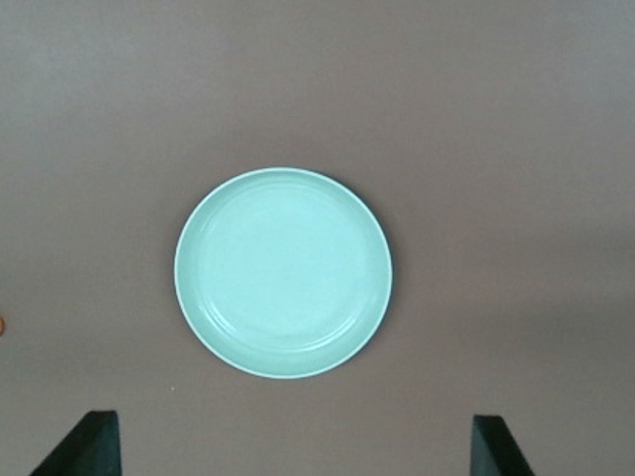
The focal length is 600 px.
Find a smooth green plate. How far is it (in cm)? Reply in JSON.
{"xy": [283, 258], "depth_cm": 56.2}
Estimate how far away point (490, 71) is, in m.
0.534
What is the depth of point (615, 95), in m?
0.534
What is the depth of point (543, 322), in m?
0.569
